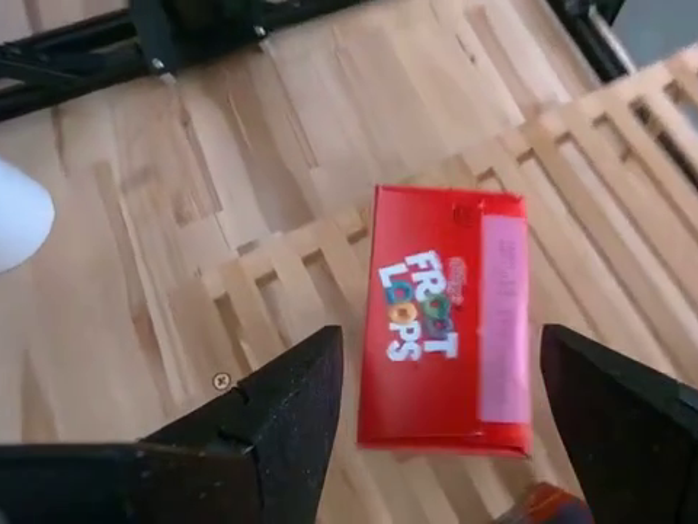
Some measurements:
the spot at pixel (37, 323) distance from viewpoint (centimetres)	44.2
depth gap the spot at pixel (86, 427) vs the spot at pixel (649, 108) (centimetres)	14.2
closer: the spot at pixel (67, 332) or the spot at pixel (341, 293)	spot at pixel (341, 293)
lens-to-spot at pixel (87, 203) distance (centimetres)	47.6
